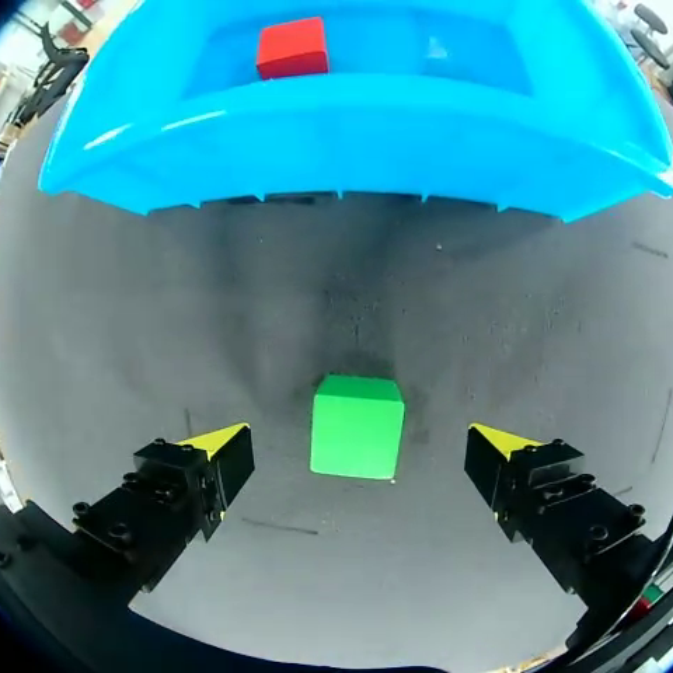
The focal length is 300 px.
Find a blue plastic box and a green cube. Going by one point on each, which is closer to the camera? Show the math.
Blue plastic box: pixel (359, 133), depth ≈ 6.5 cm
Green cube: pixel (355, 428), depth ≈ 9.2 cm
Compare the depths: 6.5 < 9.2
Answer: blue plastic box
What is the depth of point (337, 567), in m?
0.127
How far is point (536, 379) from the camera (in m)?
0.119
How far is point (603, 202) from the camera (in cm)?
8.1
